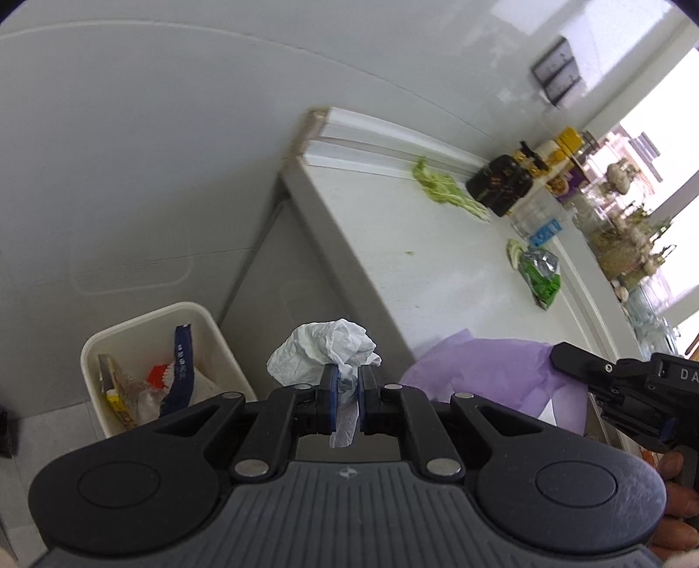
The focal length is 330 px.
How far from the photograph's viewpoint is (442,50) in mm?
268

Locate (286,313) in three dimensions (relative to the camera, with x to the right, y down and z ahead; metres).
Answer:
(-0.080, 0.025, 0.419)

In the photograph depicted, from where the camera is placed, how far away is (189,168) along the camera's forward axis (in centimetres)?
27.0

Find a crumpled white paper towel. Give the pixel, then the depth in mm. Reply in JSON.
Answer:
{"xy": [323, 349], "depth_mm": 142}

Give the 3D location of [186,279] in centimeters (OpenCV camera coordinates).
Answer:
(-23.3, -2.2, 42.8)

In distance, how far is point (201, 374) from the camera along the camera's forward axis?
51.9cm

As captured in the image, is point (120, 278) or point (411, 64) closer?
point (411, 64)

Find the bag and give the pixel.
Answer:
[494,371]

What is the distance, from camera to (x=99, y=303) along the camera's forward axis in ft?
1.145

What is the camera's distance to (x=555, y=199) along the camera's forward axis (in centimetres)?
62.1

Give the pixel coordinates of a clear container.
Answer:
(534,217)

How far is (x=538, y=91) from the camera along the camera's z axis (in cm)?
39.7

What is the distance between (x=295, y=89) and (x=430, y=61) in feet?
0.512

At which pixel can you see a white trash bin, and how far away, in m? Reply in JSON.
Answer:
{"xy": [210, 335], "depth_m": 0.456}

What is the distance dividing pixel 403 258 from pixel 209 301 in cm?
35.4

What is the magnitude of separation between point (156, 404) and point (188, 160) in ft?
1.355

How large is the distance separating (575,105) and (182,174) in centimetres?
73.1

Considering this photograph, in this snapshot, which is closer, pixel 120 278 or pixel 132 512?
pixel 132 512

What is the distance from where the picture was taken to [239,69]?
0.671 feet

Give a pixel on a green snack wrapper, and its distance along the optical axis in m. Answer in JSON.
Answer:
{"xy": [542, 275], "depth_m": 0.463}

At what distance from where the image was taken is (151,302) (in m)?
0.421

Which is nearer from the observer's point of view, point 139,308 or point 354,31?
point 354,31
